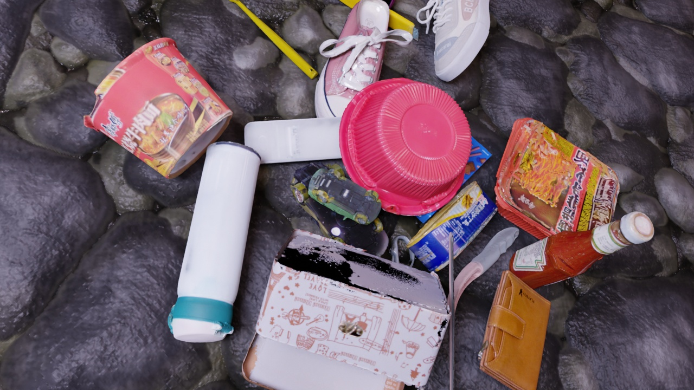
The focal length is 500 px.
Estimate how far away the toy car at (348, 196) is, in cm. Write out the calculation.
Opposite edges: (311, 178), (378, 214)
Actual size parallel to the image plane ≈ 9.3 cm
Size in pixels = √((378 - 311)² + (214 - 178)²) = 76 px
Depth = focal length × actual size / size in pixels = 500 × 9.3 / 76 = 61.2 cm
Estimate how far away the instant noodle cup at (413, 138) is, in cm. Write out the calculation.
Opposite edges: (405, 78), (405, 215)
Actual size parallel to the image plane ≈ 17.8 cm
Size in pixels = 215 - 78 = 137 px
Depth = focal length × actual size / size in pixels = 500 × 17.8 / 137 = 65.0 cm
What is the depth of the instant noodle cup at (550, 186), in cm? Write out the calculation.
Opposite edges: (504, 150), (612, 219)
Actual size parallel to the image plane ≈ 18.7 cm
Size in pixels = √((612 - 504)² + (219 - 150)²) = 128 px
Depth = focal length × actual size / size in pixels = 500 × 18.7 / 128 = 73.0 cm
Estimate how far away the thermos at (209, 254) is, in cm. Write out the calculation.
Opposite edges: (230, 142), (198, 342)
Actual size parallel to the image plane ≈ 23.1 cm
Size in pixels = √((230 - 198)² + (342 - 142)²) = 203 px
Depth = focal length × actual size / size in pixels = 500 × 23.1 / 203 = 56.9 cm
